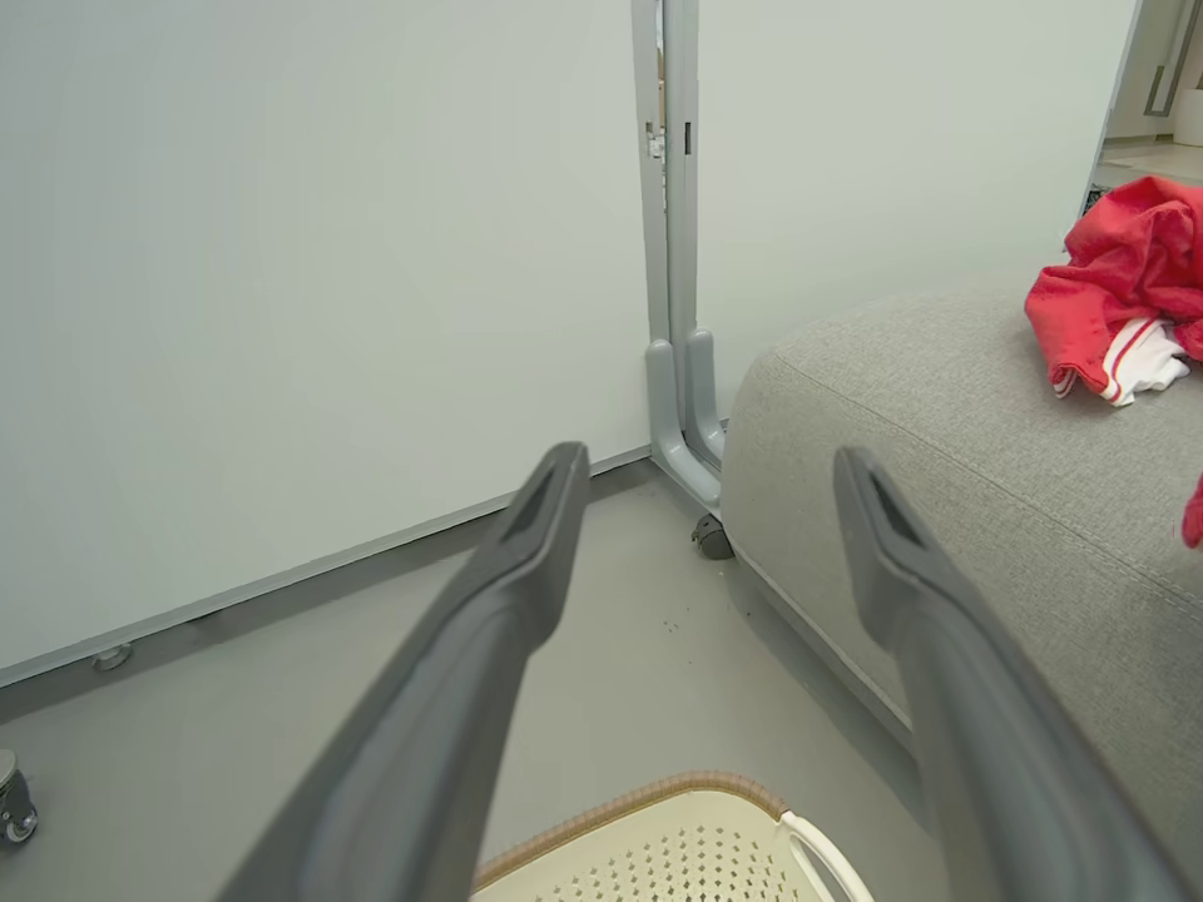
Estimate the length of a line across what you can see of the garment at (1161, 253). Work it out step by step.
True size ≈ 14.9 cm
Edges: (1153, 177), (1175, 378)
Size in pixels = sqrt((1175 - 1153)^2 + (378 - 177)^2) = 202 px
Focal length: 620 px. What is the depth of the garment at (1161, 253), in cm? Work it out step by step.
Depth = focal length * true size / size in pixels = 620 * 14.9 / 202 = 45.7 cm
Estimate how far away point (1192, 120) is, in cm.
358.4
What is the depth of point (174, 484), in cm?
57.2
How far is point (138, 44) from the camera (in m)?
0.434
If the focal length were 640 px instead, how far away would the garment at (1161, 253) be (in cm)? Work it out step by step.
Depth = focal length * true size / size in pixels = 640 * 14.9 / 202 = 47.2 cm
